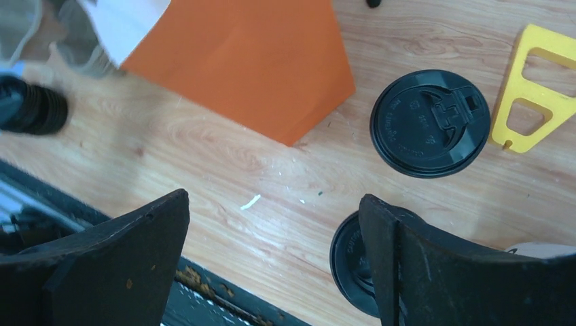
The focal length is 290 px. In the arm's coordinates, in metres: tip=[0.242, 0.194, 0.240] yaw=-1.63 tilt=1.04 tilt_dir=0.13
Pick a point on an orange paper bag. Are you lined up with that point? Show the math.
Orange paper bag: pixel (248, 56)
Where the gripper would land if it went straight down: (338, 199)
Error right in the image ≈ -0.024 m
Error up in the image ≈ 0.090 m
Image right, in the arm's axes = (cos(yaw), sin(yaw)) = (cos(-1.63), sin(-1.63)) = (-0.059, -0.998)
Image up, in the arm's axes = (-sin(yaw), cos(yaw)) = (0.998, -0.059)
Move = error right * image right + error up * image up = -0.024 * (-0.059, -0.998) + 0.090 * (0.998, -0.059) = (0.091, 0.019) m
Target = tip + move = (0.242, 0.194) + (0.091, 0.019) = (0.333, 0.213) m
Distance to move = sqrt(0.091^2 + 0.019^2) = 0.093 m
Lined up (within 0.02 m)? 0.093 >= 0.02, so no
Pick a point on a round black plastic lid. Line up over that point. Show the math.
Round black plastic lid: pixel (430, 113)
Where the gripper would land if it went straight down: (338, 199)
Error right in the image ≈ 0.092 m
Error up in the image ≈ 0.067 m
Image right, in the arm's axes = (cos(yaw), sin(yaw)) = (cos(-1.63), sin(-1.63)) = (-0.059, -0.998)
Image up, in the arm's axes = (-sin(yaw), cos(yaw)) = (0.998, -0.059)
Move = error right * image right + error up * image up = 0.092 * (-0.059, -0.998) + 0.067 * (0.998, -0.059) = (0.061, -0.096) m
Target = tip + move = (0.242, 0.194) + (0.061, -0.096) = (0.303, 0.098) m
Distance to move = sqrt(0.061^2 + (-0.096)^2) = 0.114 m
Lined up already (within 0.02 m)? 0.114 >= 0.02, so no
